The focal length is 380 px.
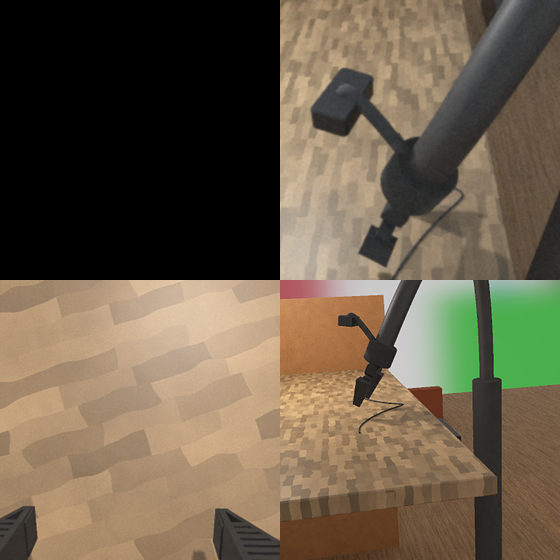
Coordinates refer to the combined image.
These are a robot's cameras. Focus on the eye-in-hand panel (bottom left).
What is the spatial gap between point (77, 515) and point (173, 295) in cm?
13.6

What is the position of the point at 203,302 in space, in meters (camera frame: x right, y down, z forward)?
(0.037, -0.068, 0.223)

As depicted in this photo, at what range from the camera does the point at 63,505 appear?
0.202 m

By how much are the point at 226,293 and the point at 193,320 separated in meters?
0.025

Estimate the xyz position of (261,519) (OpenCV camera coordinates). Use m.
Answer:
(0.065, 0.053, 0.202)

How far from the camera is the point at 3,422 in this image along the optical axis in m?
0.209

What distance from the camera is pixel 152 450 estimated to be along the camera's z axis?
208mm

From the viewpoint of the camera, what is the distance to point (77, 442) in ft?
0.681

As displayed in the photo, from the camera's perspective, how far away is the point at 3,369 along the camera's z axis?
8.43 inches

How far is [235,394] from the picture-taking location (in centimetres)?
21.4

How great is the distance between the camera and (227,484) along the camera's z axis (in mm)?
205

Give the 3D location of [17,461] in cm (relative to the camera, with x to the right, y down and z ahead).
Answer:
(-6.7, 2.3, 20.5)

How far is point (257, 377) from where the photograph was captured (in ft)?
0.707

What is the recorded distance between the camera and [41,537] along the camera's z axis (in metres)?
0.199
